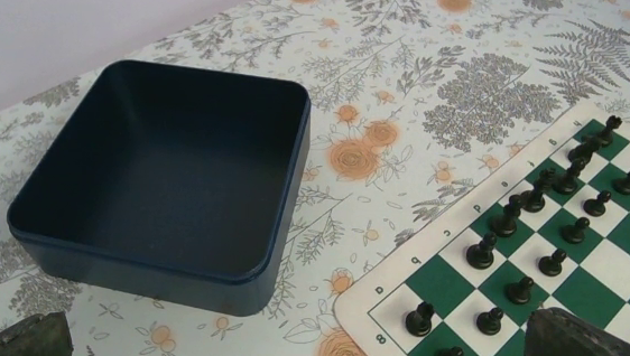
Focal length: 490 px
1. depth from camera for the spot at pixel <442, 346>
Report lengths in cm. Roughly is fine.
33 cm
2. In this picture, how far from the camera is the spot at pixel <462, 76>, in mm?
502 mm
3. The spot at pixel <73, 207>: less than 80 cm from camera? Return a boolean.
true
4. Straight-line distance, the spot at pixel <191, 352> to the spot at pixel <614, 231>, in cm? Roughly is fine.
33 cm
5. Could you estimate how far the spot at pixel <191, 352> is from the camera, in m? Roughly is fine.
0.32 m
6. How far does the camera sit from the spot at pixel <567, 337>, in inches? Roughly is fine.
3 in
